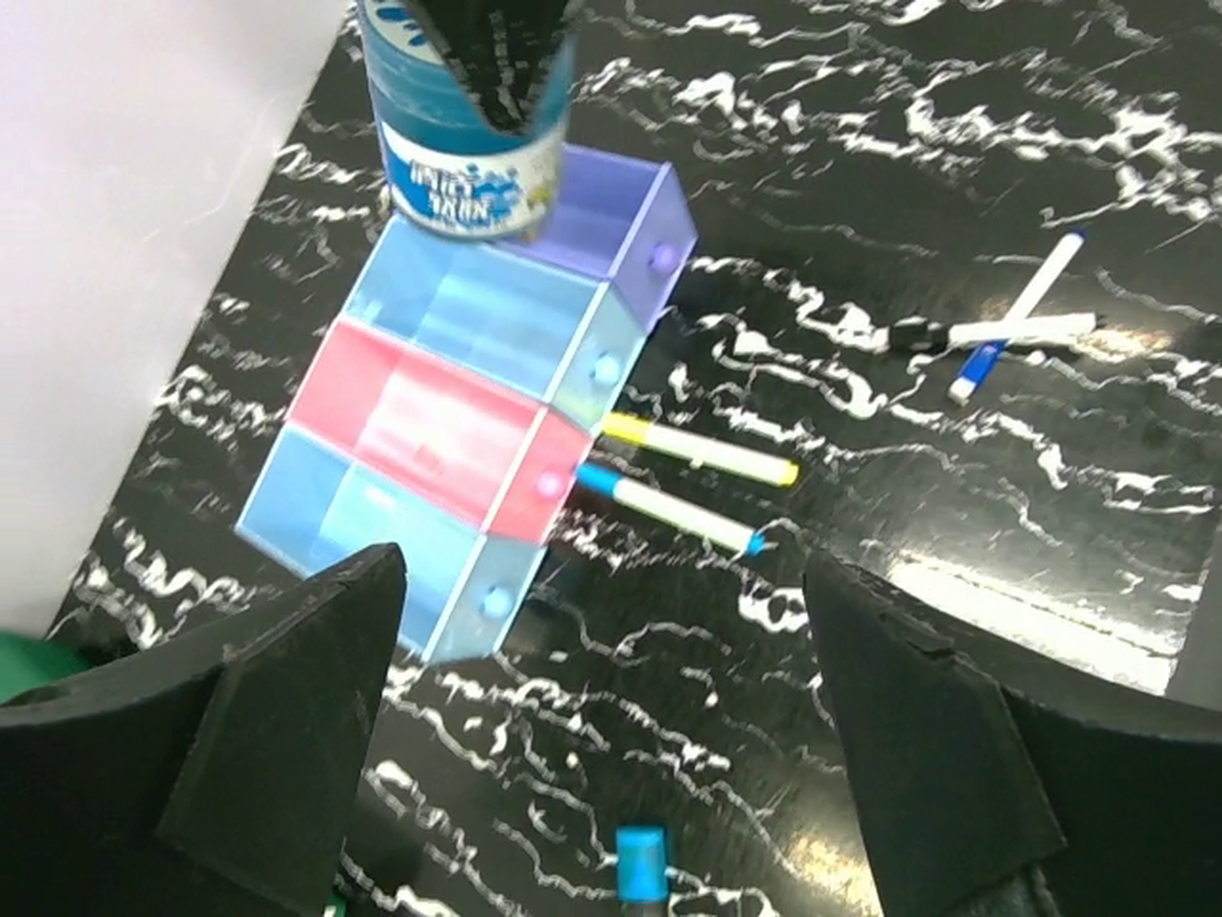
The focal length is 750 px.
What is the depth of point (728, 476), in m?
0.44
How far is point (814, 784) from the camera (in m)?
0.39
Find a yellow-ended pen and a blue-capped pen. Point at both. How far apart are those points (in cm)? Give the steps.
Yellow-ended pen: at (646, 434), depth ~ 45.8 cm
Blue-capped pen: at (986, 354), depth ~ 39.9 cm
Difference across the image ~ 18.6 cm
Depth difference = 45.8 - 39.9 = 5.9 cm
Straight-line distance = sqrt(difference across the image**2 + depth difference**2) = sqrt(18.6**2 + 5.9**2) = 19.5 cm
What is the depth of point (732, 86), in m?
0.50
